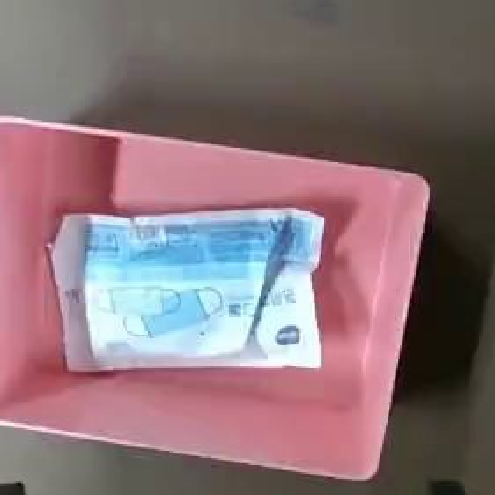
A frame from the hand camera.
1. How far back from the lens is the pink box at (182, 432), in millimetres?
555 millimetres.
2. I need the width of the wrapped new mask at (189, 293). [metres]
0.138 metres.
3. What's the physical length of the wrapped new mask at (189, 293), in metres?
0.223 metres.
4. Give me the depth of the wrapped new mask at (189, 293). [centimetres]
58.4 centimetres.
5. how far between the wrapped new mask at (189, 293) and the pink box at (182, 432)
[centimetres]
11.5 centimetres.
